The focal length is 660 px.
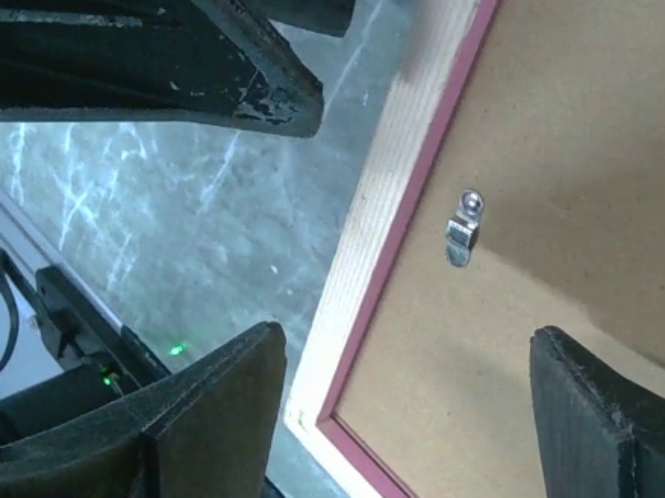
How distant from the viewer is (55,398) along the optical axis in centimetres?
36.5

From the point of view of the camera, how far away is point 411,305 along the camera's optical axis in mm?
199

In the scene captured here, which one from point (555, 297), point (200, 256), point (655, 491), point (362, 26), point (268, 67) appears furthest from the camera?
point (200, 256)

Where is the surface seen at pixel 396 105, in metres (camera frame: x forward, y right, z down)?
(0.167, 0.017, -0.037)

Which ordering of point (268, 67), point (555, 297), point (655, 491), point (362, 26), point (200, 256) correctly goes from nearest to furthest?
1. point (655, 491)
2. point (268, 67)
3. point (555, 297)
4. point (362, 26)
5. point (200, 256)

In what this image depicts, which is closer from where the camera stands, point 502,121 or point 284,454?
point 502,121

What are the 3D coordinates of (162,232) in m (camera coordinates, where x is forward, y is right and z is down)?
(0.323, -0.078, -0.008)

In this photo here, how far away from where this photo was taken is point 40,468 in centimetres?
7.2

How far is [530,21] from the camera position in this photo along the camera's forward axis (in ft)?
0.47

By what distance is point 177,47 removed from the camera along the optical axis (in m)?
0.14

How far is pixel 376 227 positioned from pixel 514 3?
71 millimetres

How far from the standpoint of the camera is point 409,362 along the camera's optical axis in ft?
0.68

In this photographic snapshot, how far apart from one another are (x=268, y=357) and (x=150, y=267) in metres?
0.22

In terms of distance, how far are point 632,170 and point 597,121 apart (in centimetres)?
1.3

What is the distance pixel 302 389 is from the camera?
0.24m

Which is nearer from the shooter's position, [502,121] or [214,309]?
[502,121]

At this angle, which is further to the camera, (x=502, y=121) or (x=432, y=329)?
(x=432, y=329)

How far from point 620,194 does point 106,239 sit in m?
0.30

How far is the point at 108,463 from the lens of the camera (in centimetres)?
7.6

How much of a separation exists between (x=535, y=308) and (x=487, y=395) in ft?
0.12

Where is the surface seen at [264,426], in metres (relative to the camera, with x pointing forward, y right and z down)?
(0.135, -0.013, 0.036)

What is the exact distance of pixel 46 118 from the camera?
14.5 centimetres

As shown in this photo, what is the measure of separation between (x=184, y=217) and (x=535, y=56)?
0.20 meters
